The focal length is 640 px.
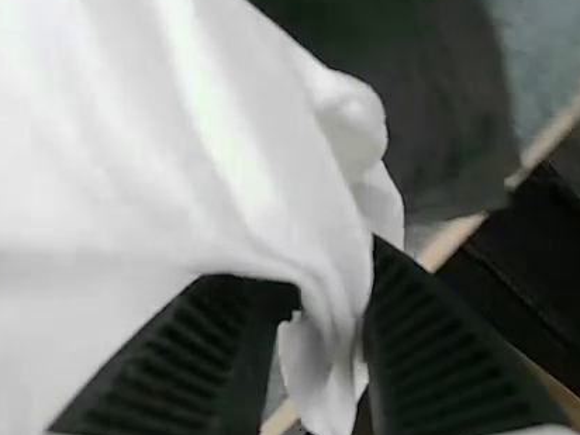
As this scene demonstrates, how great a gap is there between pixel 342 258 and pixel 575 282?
1.139 meters

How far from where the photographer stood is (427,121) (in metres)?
0.232

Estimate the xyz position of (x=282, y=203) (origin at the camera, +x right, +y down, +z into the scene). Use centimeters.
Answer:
(-0.2, -0.3, 13.0)

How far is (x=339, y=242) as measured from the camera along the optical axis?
131mm

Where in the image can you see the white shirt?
[79,99]

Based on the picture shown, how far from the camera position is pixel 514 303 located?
1.142 meters

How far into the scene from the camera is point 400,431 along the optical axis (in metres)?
0.086

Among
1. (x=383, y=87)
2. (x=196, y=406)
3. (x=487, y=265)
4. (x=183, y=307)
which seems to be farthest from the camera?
(x=487, y=265)

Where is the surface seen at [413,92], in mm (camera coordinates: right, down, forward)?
(45, -46, 229)

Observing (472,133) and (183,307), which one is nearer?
(183,307)

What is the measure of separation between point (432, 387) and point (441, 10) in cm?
17.1

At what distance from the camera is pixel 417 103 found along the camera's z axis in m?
0.230

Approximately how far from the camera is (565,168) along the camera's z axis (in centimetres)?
102.3

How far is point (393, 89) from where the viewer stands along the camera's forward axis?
22.8cm

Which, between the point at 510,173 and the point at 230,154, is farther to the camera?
the point at 510,173

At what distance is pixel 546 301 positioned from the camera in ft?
3.773

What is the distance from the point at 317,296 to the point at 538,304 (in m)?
1.120

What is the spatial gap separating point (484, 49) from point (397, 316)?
0.515ft
